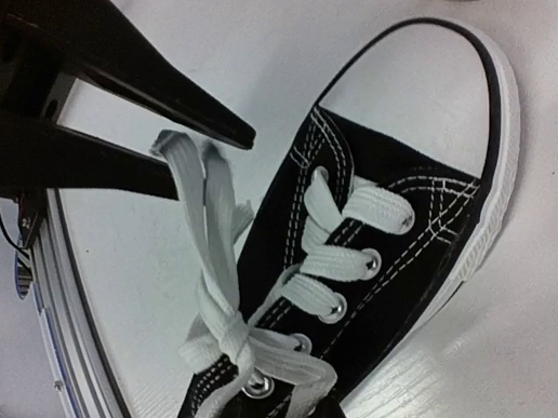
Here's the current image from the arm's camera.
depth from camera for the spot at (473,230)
10.1cm.

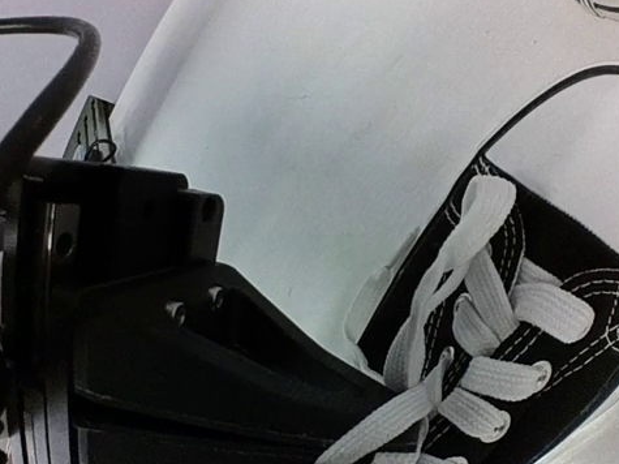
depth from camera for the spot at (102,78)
54.4cm.

